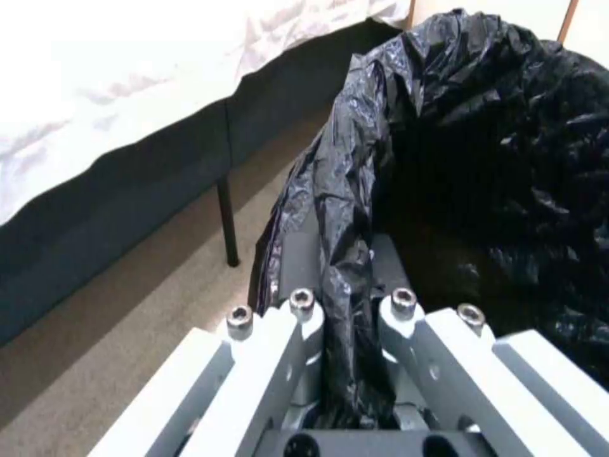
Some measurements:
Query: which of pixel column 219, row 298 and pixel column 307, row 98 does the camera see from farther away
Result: pixel column 307, row 98
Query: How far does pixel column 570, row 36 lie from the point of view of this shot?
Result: 764mm
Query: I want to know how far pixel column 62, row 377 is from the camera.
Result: 525mm
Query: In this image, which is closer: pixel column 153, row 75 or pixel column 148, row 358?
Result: pixel column 153, row 75
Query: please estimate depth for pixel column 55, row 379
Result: 522mm
